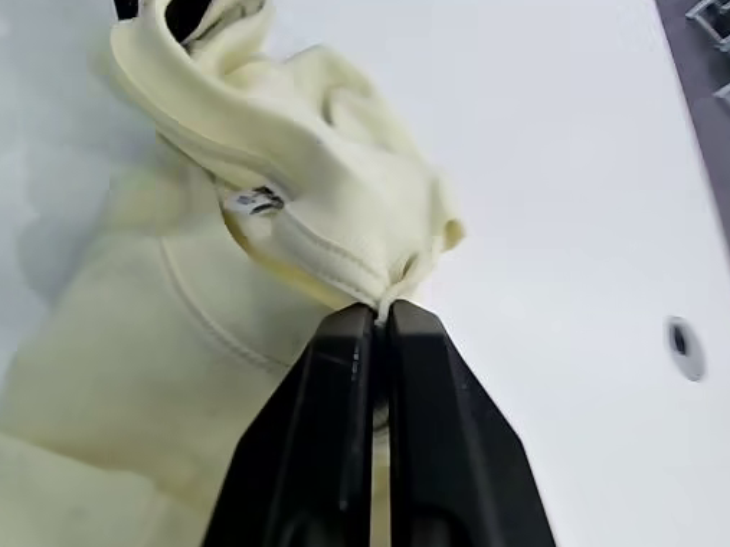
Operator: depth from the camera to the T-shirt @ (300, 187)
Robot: Approx. 11.3cm.
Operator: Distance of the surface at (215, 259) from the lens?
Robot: Approx. 12.0cm.
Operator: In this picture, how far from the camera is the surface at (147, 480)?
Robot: Approx. 12.6cm.
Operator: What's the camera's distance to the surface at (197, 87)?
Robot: Approx. 12.6cm.
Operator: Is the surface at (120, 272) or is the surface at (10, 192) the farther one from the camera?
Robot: The surface at (10, 192).
